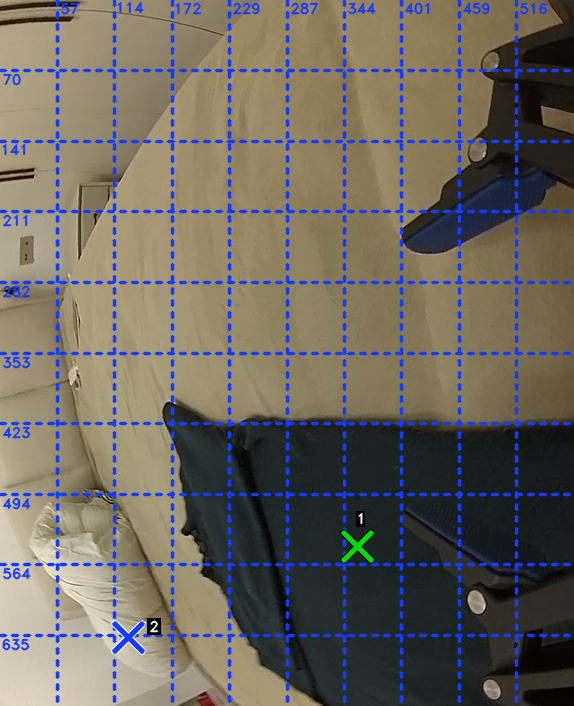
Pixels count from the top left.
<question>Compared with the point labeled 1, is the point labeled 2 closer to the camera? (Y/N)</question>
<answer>N.</answer>
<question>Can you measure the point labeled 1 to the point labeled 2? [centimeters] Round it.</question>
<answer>~148 centimeters.</answer>
